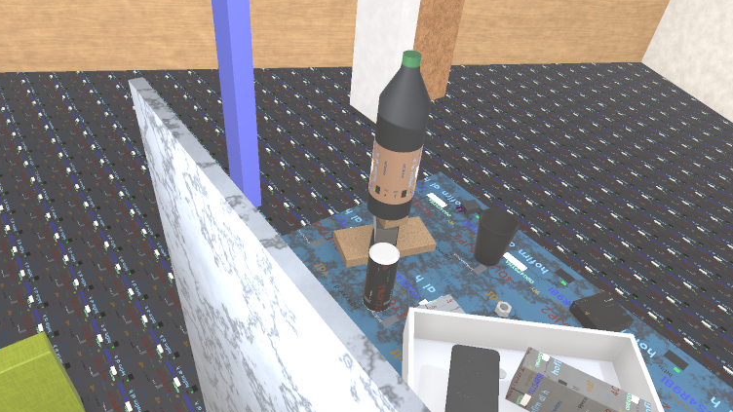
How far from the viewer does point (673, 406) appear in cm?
81.6

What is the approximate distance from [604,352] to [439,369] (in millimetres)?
293

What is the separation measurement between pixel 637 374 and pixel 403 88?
59.3 centimetres

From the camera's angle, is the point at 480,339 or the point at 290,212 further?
the point at 290,212

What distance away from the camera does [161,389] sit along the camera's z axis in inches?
62.71

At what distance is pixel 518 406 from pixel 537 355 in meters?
0.102

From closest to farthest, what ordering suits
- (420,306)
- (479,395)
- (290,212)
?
(479,395) < (420,306) < (290,212)

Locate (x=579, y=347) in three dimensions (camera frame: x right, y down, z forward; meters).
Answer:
(0.368, 0.244, 0.852)

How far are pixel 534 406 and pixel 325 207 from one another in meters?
1.698

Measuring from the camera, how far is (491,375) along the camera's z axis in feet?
2.469

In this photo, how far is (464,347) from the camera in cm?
79.4

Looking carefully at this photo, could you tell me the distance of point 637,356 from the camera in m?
0.796

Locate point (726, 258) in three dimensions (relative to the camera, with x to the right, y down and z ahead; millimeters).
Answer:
(1712, 251, 2357)

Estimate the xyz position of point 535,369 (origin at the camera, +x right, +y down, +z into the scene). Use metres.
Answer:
(0.251, 0.243, 0.731)

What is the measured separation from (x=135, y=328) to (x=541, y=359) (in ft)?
4.926

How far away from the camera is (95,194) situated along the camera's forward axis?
2.300 meters

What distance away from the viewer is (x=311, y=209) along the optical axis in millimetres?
2355

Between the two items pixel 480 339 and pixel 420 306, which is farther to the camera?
pixel 420 306

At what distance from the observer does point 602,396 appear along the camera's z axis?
0.706m

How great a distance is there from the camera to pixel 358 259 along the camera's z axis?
3.244 ft

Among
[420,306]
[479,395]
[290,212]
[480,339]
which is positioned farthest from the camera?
[290,212]

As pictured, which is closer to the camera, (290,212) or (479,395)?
(479,395)

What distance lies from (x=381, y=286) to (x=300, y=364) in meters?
0.384
